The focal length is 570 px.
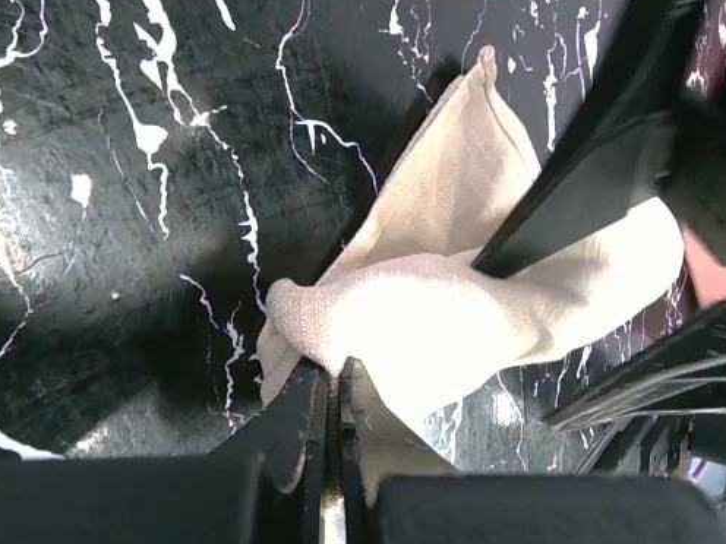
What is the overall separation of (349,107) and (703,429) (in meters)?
0.47

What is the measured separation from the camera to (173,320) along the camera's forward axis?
148 mm

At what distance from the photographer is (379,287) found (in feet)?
0.51

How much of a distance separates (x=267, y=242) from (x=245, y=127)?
3.3cm

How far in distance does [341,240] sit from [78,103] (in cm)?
8.9

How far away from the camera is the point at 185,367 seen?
153 mm

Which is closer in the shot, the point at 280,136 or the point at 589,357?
the point at 280,136

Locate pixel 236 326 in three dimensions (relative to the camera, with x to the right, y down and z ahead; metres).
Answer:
(-0.036, 0.016, 0.163)

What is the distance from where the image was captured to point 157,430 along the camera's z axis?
149mm

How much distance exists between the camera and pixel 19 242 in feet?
0.39

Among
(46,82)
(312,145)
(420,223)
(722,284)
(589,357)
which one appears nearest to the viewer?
(46,82)

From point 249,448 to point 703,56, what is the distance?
18.97 inches

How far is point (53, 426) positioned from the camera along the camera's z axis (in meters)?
0.13

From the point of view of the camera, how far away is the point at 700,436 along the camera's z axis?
49.7 cm

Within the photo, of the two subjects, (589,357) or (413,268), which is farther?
(589,357)

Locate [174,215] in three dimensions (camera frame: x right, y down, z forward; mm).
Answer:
(-48, -14, 145)

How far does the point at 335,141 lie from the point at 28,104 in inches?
3.50

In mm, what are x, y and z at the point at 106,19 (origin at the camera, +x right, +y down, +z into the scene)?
(-58, -57, 127)

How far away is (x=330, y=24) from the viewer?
0.571 ft

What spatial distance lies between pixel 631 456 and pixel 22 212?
0.44 m

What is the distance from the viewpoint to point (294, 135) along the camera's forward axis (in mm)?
169

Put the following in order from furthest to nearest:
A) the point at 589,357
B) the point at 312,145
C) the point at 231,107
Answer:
1. the point at 589,357
2. the point at 312,145
3. the point at 231,107
